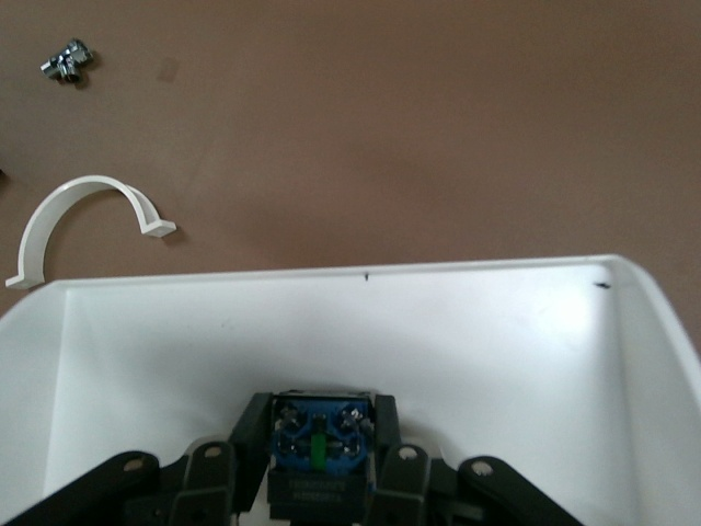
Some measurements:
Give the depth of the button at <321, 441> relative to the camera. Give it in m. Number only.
0.124
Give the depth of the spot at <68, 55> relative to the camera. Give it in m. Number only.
0.511
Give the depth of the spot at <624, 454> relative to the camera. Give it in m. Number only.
0.150
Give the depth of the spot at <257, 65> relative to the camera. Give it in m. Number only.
0.462
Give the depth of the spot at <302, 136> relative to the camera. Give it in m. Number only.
0.436
